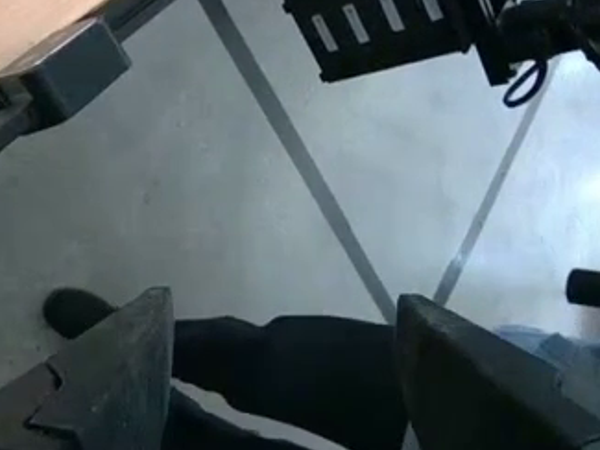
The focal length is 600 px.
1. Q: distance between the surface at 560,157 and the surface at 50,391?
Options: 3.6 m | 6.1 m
3.6 m
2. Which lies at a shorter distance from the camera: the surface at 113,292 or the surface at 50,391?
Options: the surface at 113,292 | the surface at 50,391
the surface at 50,391
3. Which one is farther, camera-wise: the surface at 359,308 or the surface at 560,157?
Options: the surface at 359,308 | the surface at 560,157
the surface at 560,157
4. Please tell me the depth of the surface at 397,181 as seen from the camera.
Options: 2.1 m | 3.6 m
2.1 m
